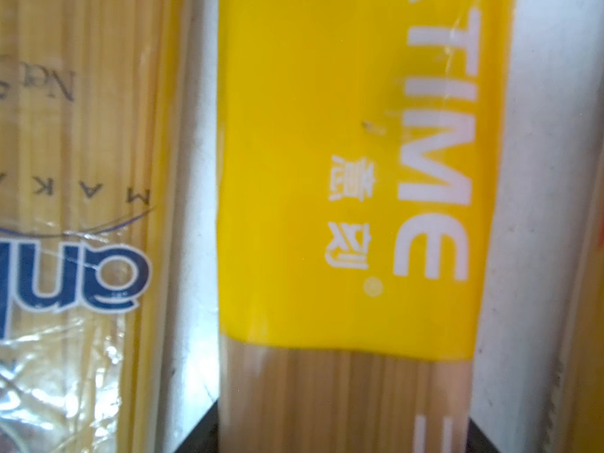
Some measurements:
<question>The yellow PASTATIME bag near (347, 196) — depth? Tell me briefly.</question>
<answer>60 millimetres or so.</answer>
<question>The surface at (12, 261) to the yellow PASTATIME bag near (347, 196), how far? Tell me briefly.</question>
<answer>About 82 millimetres, straight-line.</answer>
<question>Work out how far the surface at (155, 451) is from the camera's viewpoint. Tell me briefly.</question>
<answer>101 millimetres from the camera.</answer>
